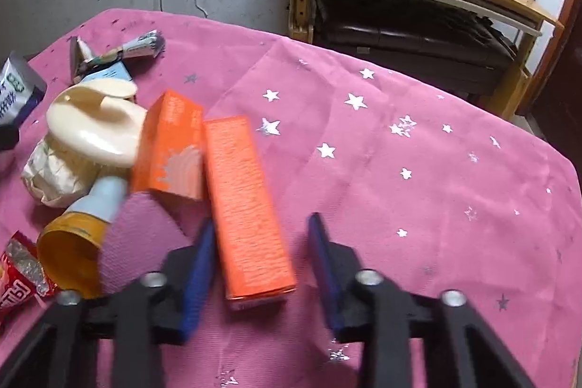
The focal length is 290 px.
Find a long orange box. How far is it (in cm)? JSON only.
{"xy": [257, 267], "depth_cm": 9.9}
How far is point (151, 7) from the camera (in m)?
1.484
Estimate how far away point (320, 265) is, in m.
0.092
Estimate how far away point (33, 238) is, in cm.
12.4
